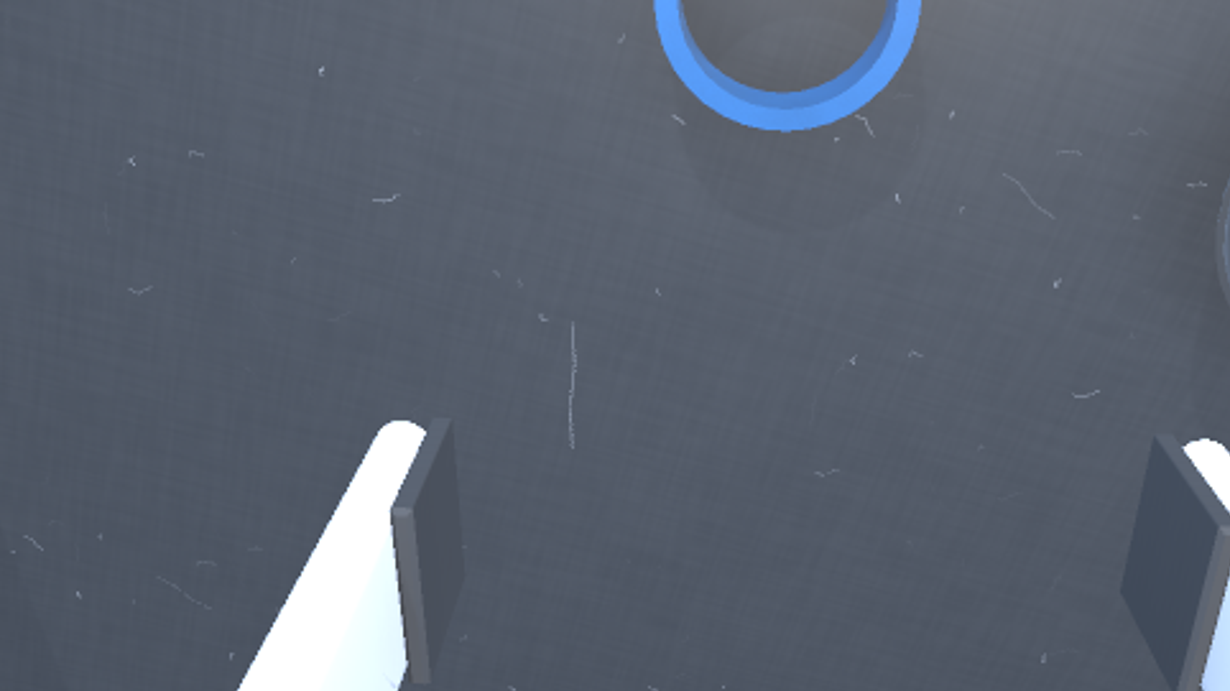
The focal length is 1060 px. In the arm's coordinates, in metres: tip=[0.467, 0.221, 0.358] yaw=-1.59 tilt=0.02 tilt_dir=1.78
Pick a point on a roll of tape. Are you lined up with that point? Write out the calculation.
Roll of tape: at (835, 90)
Going straight down, the gripper lands at: (752, 4)
Error right in the image ≈ 0.032 m
Error up in the image ≈ -0.027 m
Image right, in the arm's axes = (cos(yaw), sin(yaw)) = (cos(-1.59), sin(-1.59)) = (-0.019, -1.000)
Image up, in the arm's axes = (-sin(yaw), cos(yaw)) = (1.000, -0.019)
Move = error right × image right + error up × image up = 0.032 × (-0.019, -1.000) + (-0.027) × (1.000, -0.019) = (-0.028, -0.031) m
Goal = tip + move = (0.467, 0.221) + (-0.028, -0.031) = (0.439, 0.190) m
Length of the move = √((-0.028)² + (-0.031)²) = 0.042 m
Lined up (within 0.02 m)? 0.042 ≥ 0.02, so no
